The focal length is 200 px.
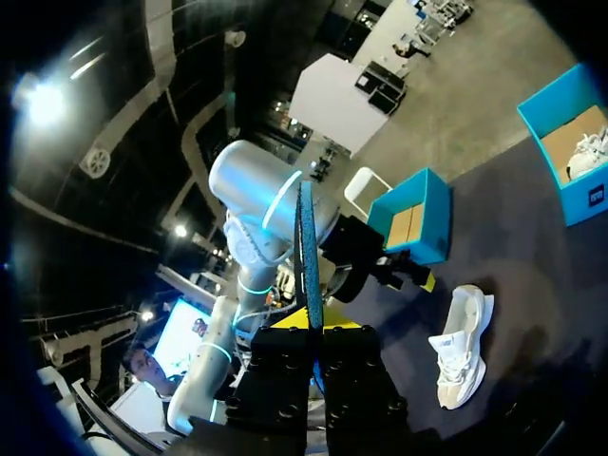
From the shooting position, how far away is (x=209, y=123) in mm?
4837

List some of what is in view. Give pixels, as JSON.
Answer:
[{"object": "insole", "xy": [309, 257]}]

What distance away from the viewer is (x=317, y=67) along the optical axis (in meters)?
4.26

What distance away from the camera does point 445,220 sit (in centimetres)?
56.3

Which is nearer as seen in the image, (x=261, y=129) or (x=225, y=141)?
(x=225, y=141)

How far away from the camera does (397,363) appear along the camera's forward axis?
0.49 metres

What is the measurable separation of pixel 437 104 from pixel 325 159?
192.50 inches

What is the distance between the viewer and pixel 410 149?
2767 mm

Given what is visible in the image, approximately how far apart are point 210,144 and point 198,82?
2374mm

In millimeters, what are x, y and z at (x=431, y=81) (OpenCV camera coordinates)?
(2556, -3407, 2929)

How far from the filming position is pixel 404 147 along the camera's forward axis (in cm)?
303.6

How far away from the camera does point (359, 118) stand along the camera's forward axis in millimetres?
5129

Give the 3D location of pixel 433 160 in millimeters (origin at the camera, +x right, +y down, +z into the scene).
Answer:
(1444, -914, 2062)

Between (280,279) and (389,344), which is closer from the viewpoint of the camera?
(389,344)

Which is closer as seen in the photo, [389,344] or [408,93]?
[389,344]

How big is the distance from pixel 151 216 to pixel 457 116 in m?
7.24

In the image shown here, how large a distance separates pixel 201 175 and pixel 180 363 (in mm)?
6283

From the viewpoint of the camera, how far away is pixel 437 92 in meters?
2.53
